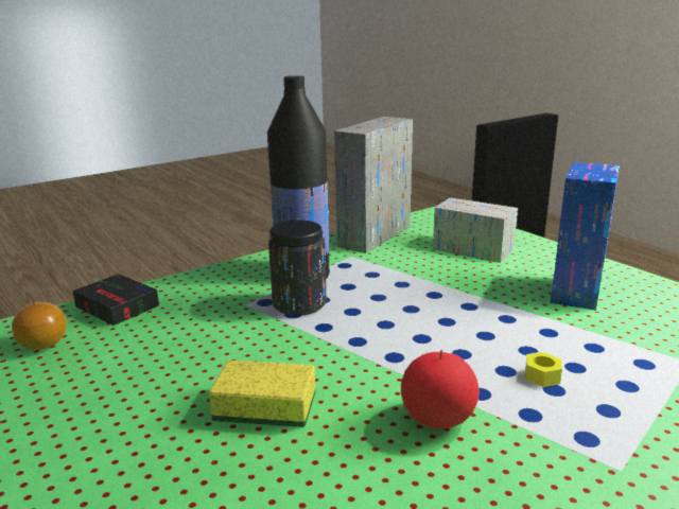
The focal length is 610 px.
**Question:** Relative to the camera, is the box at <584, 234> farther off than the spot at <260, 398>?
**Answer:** Yes.

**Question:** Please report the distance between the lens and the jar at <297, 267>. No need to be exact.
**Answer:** It's 83 centimetres away.

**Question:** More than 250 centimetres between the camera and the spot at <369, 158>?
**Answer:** No.

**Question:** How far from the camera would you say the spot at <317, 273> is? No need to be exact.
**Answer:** It's 85 centimetres away.

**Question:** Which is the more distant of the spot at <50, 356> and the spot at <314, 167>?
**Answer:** The spot at <314, 167> lies farther out.

